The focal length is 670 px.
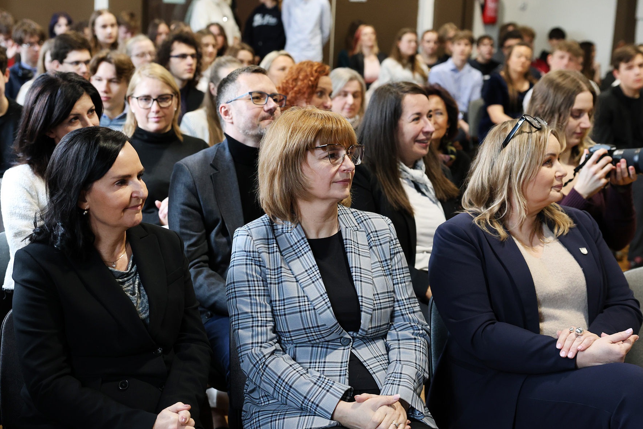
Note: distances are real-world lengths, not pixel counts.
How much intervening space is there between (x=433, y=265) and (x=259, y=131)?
1.00m

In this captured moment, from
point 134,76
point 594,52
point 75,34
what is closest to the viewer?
point 134,76

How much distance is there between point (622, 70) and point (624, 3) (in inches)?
239

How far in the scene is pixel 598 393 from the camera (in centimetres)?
160

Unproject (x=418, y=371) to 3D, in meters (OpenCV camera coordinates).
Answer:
(0.26, 0.41, 1.78)

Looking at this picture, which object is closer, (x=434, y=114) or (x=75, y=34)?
(x=434, y=114)

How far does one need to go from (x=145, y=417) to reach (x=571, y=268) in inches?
47.7

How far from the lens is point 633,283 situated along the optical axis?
2081mm

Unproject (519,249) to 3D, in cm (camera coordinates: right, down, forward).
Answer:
(55, 10, 189)

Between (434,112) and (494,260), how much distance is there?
151 cm

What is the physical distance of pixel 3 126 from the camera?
3359 mm

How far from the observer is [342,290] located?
5.97 ft

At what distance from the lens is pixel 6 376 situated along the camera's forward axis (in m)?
1.62

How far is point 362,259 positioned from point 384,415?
1.42 ft

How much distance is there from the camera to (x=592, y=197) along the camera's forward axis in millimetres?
2613

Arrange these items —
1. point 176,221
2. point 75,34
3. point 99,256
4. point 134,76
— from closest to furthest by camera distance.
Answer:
point 99,256 → point 176,221 → point 134,76 → point 75,34

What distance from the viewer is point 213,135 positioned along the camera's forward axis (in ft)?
12.0

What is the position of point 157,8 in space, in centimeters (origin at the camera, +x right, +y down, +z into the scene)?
(-205, -258, 840)

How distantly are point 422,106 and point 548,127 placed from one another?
821 mm

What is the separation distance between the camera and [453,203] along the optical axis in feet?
9.38

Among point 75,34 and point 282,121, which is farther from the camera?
point 75,34

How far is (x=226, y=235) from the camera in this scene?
93.1 inches

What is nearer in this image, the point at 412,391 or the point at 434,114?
the point at 412,391
